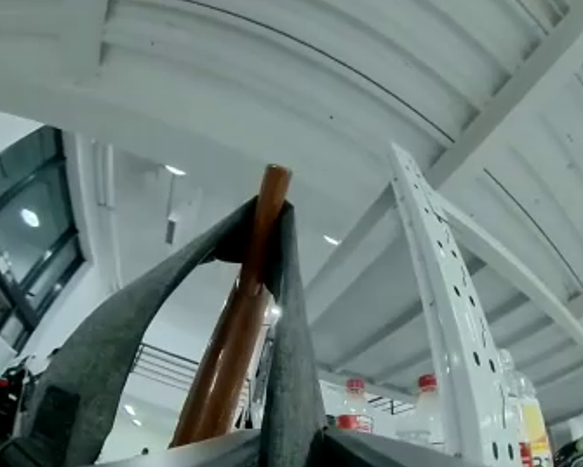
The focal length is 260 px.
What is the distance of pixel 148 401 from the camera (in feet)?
11.916

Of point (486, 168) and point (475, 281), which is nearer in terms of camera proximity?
point (475, 281)

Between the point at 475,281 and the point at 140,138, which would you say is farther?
the point at 140,138

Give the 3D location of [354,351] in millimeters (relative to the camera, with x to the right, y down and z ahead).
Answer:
(166, 306, 632)

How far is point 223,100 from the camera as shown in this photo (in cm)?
124.0

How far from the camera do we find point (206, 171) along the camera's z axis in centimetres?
119.6

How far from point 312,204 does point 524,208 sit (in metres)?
1.284

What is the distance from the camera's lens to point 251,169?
1183mm

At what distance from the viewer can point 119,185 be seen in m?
3.497

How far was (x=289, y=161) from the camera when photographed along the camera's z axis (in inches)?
49.88

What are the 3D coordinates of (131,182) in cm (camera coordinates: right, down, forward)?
(-221.4, -78.4, 344.8)

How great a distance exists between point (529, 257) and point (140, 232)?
4825mm

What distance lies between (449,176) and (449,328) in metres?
1.226

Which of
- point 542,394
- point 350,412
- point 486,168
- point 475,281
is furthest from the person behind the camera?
point 486,168

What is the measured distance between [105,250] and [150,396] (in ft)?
9.081

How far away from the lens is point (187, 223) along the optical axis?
12.300ft

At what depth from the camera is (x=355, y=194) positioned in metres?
1.387
